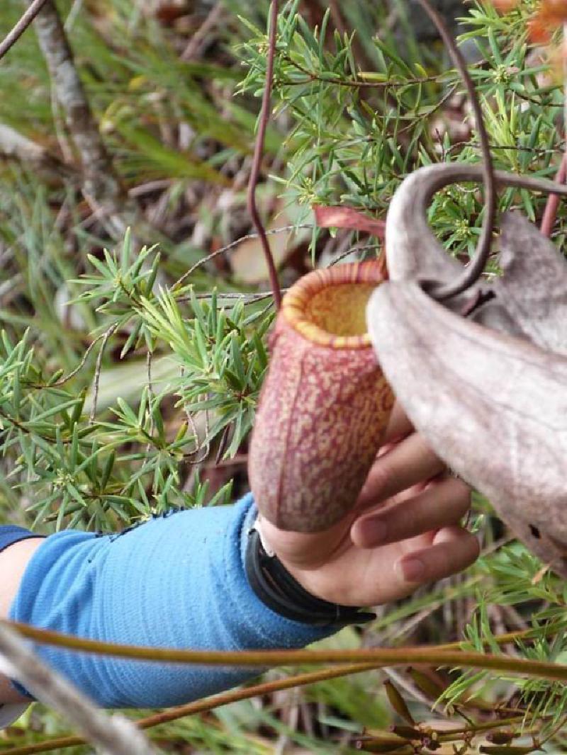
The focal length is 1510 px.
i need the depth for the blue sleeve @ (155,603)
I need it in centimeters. About 79.3cm.
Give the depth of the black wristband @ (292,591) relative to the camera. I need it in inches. It's roughly 28.4in from the lens.
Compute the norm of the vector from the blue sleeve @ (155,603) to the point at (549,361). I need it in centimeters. My estimate is 36.3cm.
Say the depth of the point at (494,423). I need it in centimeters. Roughly 48.4cm.
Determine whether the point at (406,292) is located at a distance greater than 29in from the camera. No
